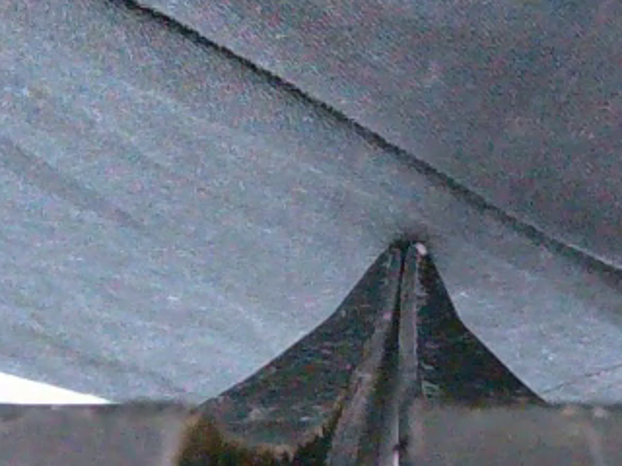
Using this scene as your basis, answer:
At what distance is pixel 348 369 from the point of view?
0.299 feet

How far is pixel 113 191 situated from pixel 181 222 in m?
0.014

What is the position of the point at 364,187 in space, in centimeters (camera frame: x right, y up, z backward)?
(0.9, 0.8, -13.3)

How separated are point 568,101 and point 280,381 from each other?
56 mm

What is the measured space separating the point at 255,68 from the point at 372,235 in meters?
0.045

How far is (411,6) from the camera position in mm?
100

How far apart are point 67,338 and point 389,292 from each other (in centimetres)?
10.2

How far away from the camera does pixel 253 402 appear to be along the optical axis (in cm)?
8.1

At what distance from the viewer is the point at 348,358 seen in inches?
3.73

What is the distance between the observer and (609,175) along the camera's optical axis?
0.365 feet

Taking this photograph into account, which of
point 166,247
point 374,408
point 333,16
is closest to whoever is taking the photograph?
point 374,408

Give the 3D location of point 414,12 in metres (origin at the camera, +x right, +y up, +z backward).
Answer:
(0.014, 0.030, -0.100)

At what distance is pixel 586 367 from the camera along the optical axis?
17.3cm

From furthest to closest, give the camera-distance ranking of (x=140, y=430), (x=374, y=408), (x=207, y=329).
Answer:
(x=207, y=329), (x=374, y=408), (x=140, y=430)

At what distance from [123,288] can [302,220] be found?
0.161ft

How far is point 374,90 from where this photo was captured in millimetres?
105

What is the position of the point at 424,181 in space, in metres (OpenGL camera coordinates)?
(0.019, 0.009, -0.128)

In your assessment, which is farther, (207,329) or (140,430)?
(207,329)

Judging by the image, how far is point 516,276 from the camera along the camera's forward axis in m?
0.147

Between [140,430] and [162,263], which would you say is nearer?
[140,430]

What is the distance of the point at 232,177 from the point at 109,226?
0.031 m

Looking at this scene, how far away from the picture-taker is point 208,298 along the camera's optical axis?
173 mm

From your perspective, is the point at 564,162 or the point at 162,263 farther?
the point at 162,263
